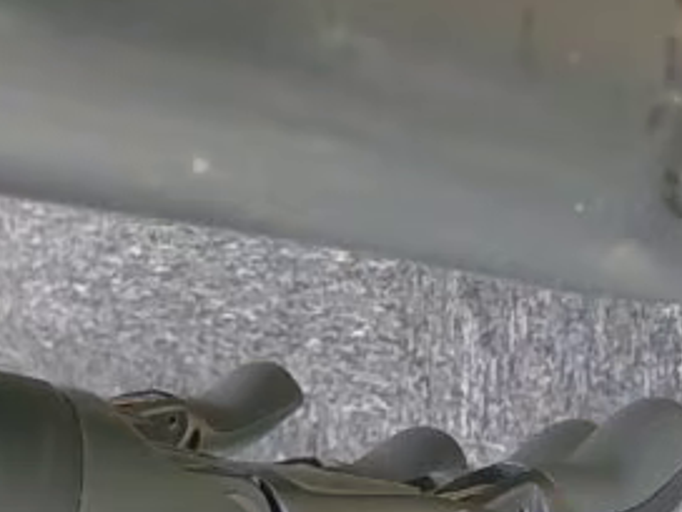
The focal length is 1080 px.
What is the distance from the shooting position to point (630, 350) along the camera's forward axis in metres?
0.625

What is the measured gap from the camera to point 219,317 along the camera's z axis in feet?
2.825

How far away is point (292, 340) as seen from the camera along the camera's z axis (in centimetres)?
80.9

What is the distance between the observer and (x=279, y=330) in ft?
2.679

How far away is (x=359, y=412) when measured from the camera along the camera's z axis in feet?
2.529

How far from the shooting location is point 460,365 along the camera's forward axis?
0.710 meters

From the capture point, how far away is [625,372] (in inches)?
24.73
